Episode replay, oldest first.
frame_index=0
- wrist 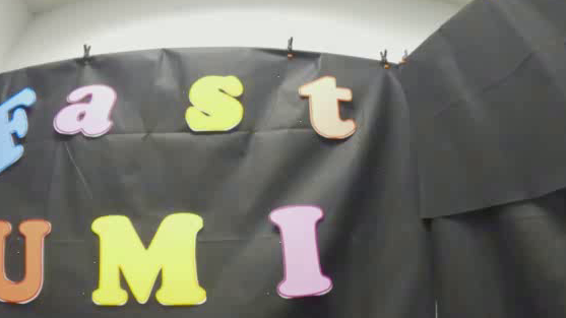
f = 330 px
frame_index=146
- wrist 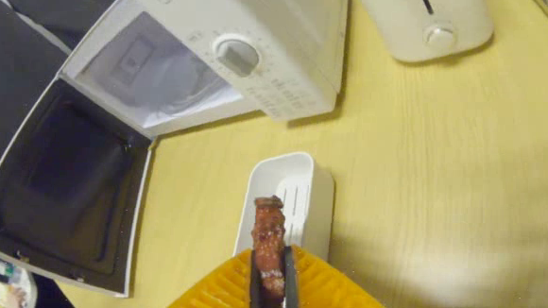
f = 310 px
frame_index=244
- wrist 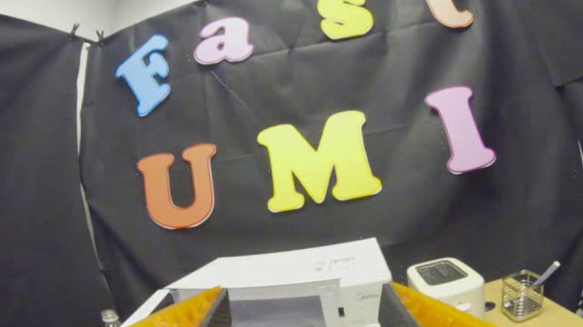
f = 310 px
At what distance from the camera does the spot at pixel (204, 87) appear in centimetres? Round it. 107 cm
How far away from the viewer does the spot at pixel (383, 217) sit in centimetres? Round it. 89 cm
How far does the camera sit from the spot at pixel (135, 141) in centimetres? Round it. 107 cm
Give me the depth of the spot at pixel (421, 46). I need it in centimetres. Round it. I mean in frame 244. 91 cm
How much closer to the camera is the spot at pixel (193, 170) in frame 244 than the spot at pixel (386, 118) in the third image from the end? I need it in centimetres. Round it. 16 cm
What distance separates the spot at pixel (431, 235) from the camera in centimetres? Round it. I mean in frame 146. 21 cm
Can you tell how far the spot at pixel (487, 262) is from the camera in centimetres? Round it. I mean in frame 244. 79 cm
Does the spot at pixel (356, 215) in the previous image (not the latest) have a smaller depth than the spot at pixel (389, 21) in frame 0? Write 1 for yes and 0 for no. 1
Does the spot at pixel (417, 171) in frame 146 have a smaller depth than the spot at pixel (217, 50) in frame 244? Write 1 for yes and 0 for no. 1
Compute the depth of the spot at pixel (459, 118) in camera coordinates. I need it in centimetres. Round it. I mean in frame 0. 91 cm
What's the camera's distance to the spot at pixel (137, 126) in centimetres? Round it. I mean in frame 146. 56 cm
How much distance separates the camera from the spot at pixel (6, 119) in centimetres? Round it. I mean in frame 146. 86 cm
